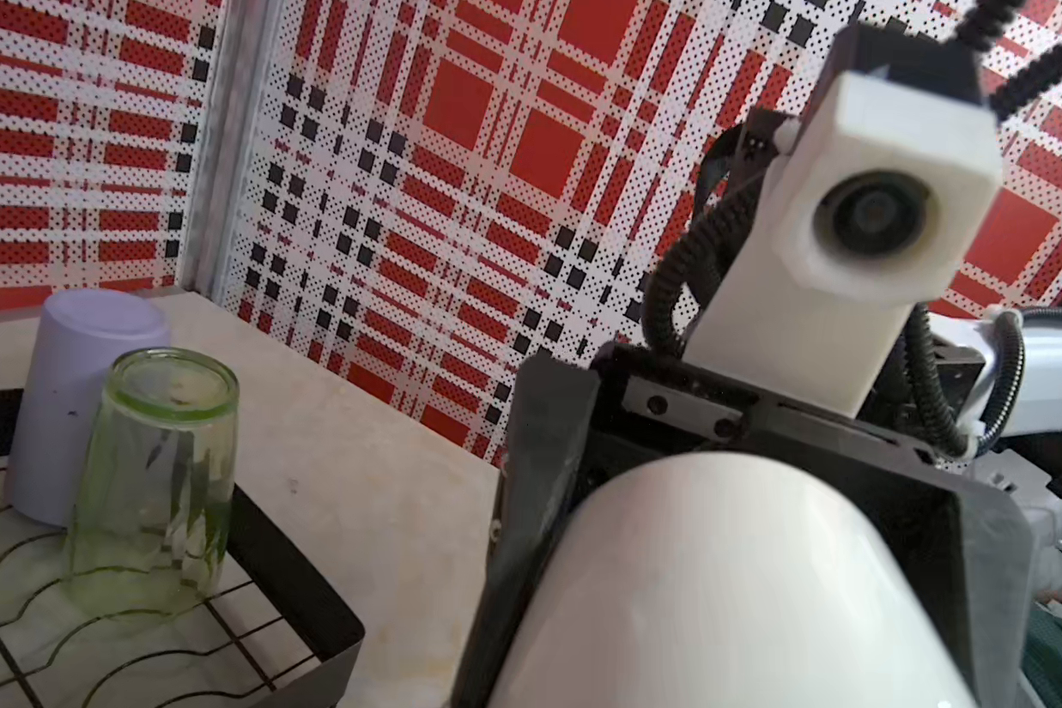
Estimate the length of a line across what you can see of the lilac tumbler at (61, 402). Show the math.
True size ≈ 14.5 cm
Edges: (7, 498), (124, 294)
Size in pixels = √((124 − 7)² + (498 − 294)²) = 235 px
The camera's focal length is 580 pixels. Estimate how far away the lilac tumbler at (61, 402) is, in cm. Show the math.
Distance from the camera = focal length × true size ÷ size in pixels = 580 × 14.5 ÷ 235 = 35.8 cm
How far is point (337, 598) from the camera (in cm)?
37.1
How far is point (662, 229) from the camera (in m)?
0.66
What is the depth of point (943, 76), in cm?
10.9
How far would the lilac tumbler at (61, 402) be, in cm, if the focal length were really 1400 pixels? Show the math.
Distance from the camera = focal length × true size ÷ size in pixels = 1400 × 14.5 ÷ 235 = 86.4 cm
